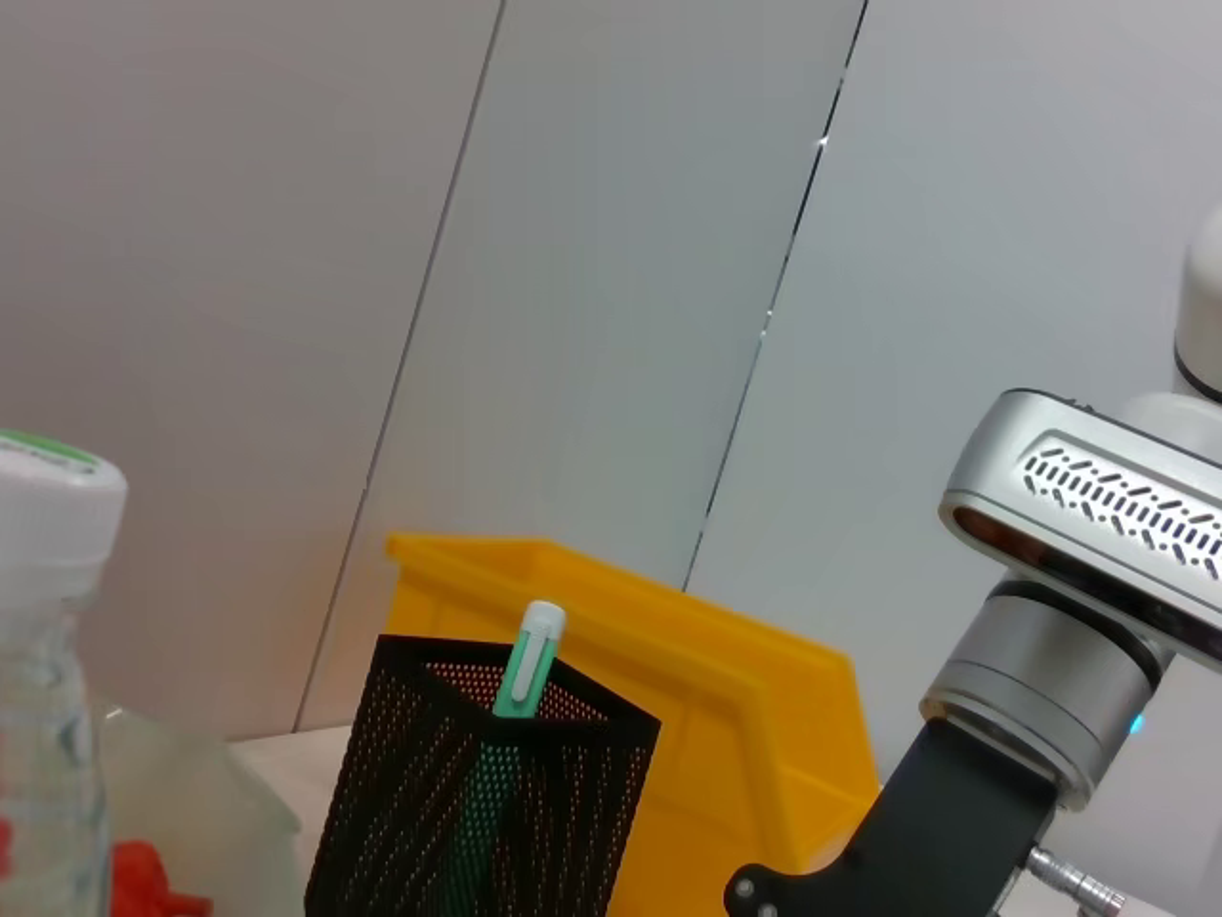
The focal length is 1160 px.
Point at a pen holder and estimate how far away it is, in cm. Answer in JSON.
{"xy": [476, 803], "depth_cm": 34.7}
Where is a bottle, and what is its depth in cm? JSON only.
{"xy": [48, 669], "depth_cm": 16.4}
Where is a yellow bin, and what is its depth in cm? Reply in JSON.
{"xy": [764, 707], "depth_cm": 44.1}
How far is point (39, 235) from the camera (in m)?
0.409
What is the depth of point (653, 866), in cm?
46.4
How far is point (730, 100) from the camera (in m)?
0.777
